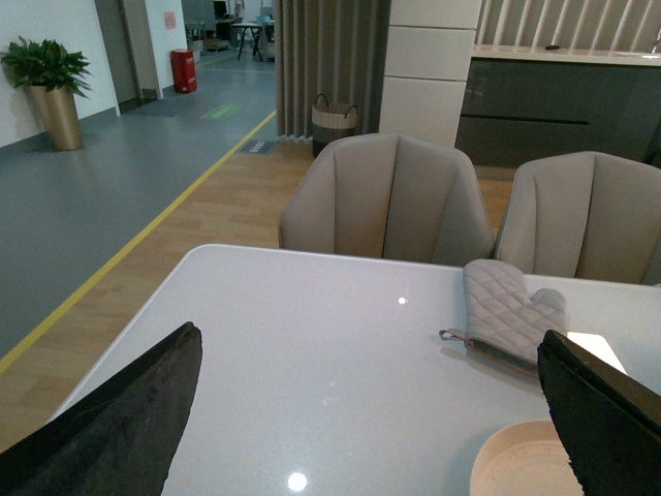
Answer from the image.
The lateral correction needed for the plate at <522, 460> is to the right.
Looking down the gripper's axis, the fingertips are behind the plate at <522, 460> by 186 millimeters.
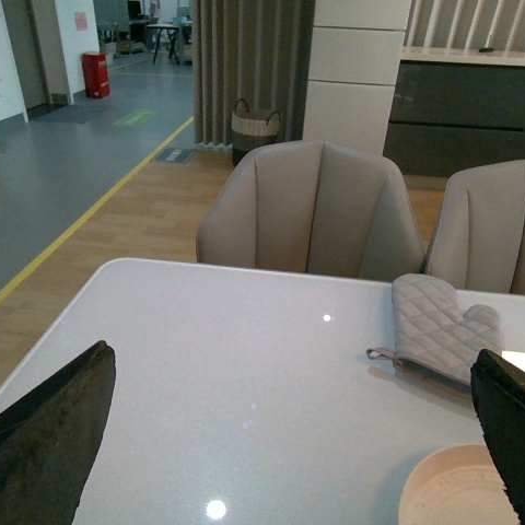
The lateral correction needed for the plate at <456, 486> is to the right.
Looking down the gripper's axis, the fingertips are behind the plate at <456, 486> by 188 millimeters.
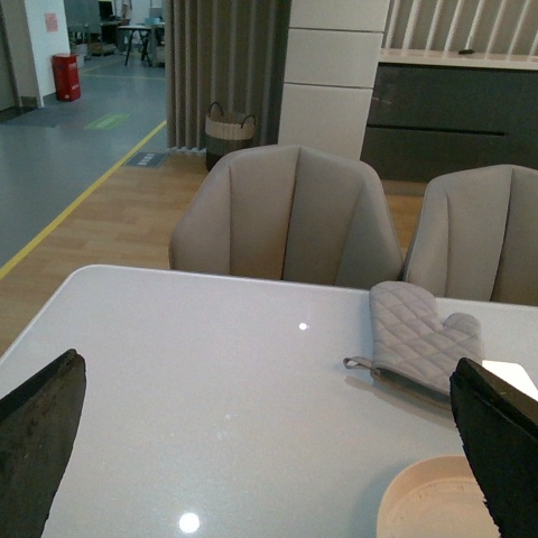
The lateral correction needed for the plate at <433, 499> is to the right.
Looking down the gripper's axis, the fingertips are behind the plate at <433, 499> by 186 millimeters.
